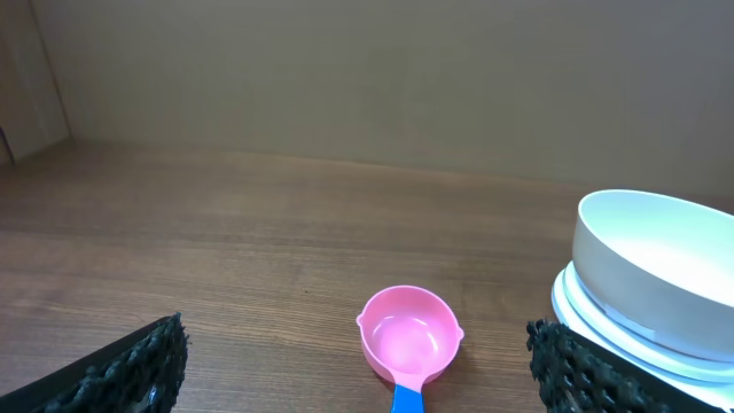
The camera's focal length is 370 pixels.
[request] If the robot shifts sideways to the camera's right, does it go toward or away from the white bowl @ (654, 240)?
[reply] Toward
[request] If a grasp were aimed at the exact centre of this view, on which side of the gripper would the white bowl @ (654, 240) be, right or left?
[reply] Right
